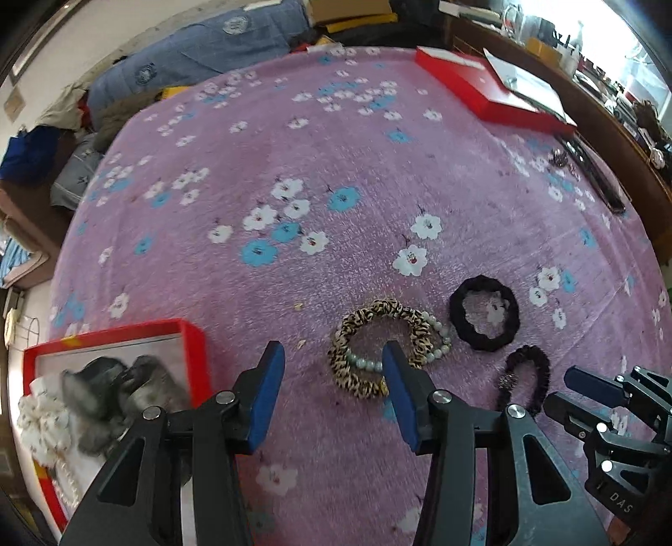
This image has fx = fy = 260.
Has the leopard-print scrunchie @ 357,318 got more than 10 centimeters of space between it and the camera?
Yes.
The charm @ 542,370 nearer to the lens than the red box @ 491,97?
Yes.
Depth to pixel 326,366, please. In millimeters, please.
It's about 150 millimeters away.
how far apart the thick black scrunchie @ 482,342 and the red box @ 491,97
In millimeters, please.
Close to 317 millimeters.
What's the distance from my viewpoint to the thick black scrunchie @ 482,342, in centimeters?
Approximately 14.5 centimeters.
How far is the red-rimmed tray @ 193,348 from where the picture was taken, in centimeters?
About 13.6 centimeters from the camera.
